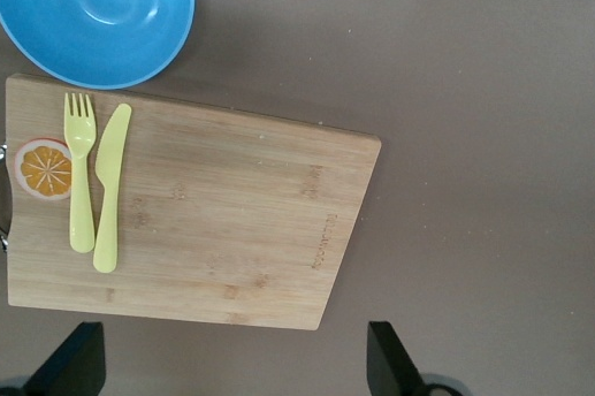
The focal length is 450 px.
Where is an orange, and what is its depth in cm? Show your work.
Pixel: (43, 158)
Edges: (15, 169), (70, 169)
Apparent size = 70 - 15 = 55 px
Physical size ≈ 4.7 cm
Depth = focal length × physical size / apparent size = 450 × 4.7 / 55 = 38.5 cm
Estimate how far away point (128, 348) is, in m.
0.502
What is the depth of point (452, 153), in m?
0.452
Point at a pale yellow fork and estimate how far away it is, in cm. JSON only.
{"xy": [78, 114], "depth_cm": 37.2}
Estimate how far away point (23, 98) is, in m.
0.364
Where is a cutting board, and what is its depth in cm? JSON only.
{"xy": [239, 203], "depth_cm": 42.9}
